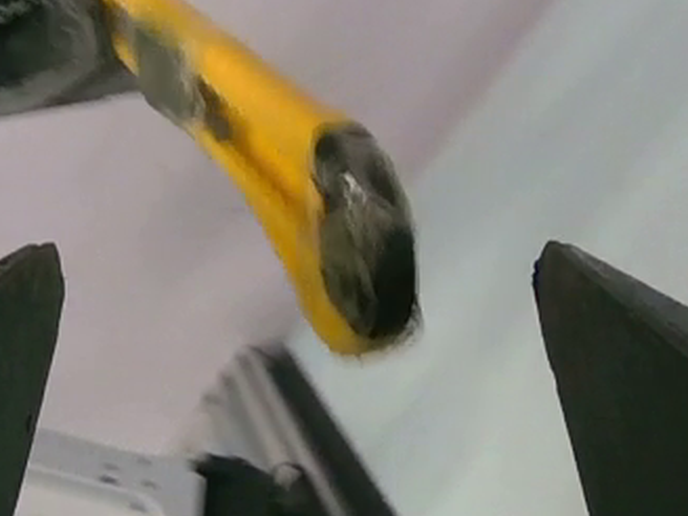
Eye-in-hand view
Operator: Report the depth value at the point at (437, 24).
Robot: It's 86.7 centimetres away.
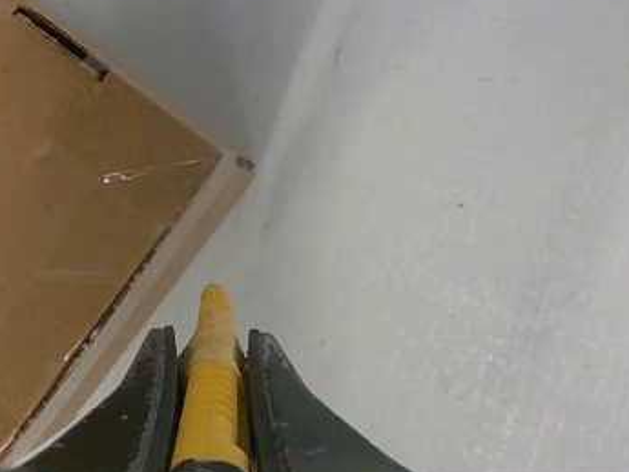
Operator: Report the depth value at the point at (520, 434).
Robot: It's 23.0 centimetres away.
